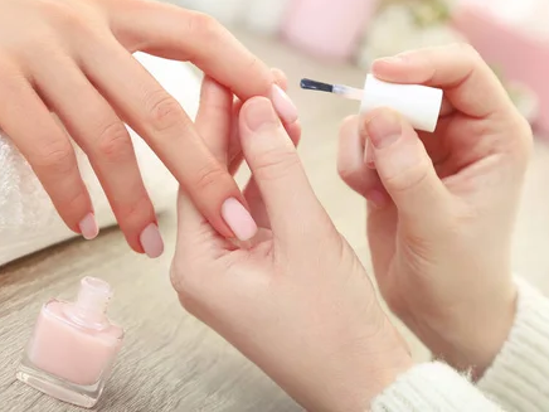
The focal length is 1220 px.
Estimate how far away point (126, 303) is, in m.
0.545
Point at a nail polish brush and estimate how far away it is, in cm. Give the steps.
Pixel: (389, 97)
Edge pixels: (301, 80), (438, 108)
Apparent size = sqrt((438 - 301)**2 + (108 - 80)**2) = 140 px
Physical size ~ 6.0 cm
Distance = focal length * physical size / apparent size = 1220 * 6.0 / 140 = 52.3 cm
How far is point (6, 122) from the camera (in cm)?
50.4
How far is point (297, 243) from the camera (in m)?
0.486
